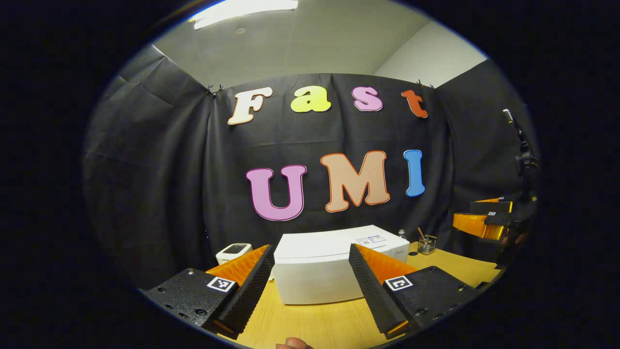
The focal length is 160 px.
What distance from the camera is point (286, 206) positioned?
0.73 meters

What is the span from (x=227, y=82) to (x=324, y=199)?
1418 mm

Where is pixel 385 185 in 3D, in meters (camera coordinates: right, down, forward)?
(0.395, 0.042, 0.734)

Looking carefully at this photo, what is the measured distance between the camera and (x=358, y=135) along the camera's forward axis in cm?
76.5

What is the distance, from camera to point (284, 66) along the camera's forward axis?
42.60 inches

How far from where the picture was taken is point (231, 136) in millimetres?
772

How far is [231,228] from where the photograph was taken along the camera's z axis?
0.71 m

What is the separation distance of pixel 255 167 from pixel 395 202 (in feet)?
2.51

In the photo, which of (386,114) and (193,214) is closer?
(193,214)

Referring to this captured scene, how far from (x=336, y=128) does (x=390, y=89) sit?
0.58 m

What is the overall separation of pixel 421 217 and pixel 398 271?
88.2 centimetres

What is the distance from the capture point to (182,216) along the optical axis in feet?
1.88

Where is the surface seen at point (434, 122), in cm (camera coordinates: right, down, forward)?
(87.6, -44.4, 74.9)

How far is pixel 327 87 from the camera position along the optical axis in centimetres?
81.5

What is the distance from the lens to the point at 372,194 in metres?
0.73

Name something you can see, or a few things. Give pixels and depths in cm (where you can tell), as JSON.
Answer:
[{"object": "small white toaster", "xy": [233, 251], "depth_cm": 52.9}, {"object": "microwave oven", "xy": [317, 276], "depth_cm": 32.7}, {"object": "glass jar", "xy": [426, 245]}, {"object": "yellow wooden table", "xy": [315, 325]}]

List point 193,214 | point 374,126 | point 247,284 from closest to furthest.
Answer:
point 247,284, point 193,214, point 374,126

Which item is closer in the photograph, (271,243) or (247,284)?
(247,284)
